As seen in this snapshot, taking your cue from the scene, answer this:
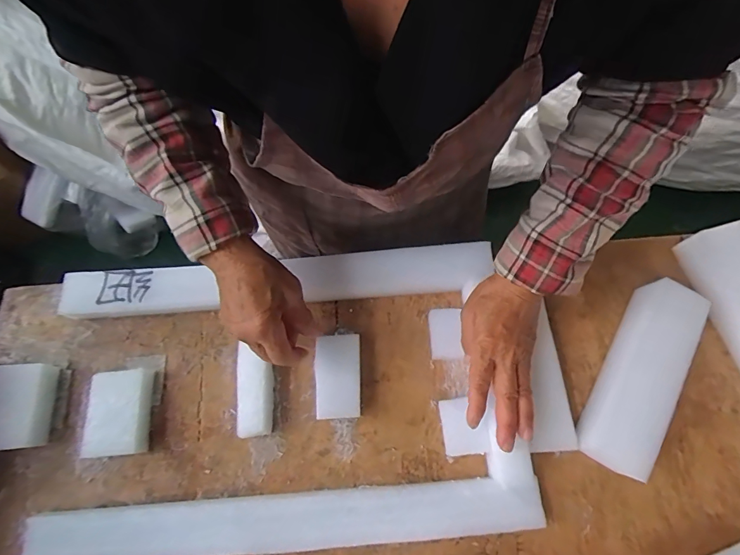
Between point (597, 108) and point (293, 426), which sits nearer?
point (597, 108)

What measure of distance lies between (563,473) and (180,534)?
37.6 cm

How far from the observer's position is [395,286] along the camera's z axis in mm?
464

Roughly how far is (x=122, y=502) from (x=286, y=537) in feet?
0.585

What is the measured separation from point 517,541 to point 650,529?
0.131m

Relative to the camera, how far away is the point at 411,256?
1.514 feet

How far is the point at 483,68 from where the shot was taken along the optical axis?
8.33 inches

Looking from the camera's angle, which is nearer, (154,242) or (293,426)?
(293,426)

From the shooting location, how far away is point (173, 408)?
430 mm

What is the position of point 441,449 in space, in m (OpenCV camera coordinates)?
(0.075, 0.179, 0.414)

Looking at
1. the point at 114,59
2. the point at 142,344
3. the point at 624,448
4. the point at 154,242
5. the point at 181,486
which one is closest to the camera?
the point at 114,59

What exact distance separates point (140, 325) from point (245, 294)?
204 millimetres

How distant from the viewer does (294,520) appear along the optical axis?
0.373 metres

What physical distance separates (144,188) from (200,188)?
58 mm

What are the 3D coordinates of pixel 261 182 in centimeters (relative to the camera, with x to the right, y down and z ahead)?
(-12.1, -10.5, 44.3)

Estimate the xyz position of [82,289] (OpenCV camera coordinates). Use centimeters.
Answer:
(-32.2, 1.3, 44.5)

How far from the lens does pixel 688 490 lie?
0.400 metres

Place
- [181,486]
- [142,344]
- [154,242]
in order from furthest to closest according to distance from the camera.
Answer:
1. [154,242]
2. [142,344]
3. [181,486]

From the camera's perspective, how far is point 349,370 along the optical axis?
40.7 centimetres

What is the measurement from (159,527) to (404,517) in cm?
23.0

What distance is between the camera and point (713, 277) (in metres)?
0.443

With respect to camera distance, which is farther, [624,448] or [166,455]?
[166,455]

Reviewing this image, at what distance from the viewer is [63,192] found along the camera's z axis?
1110 millimetres
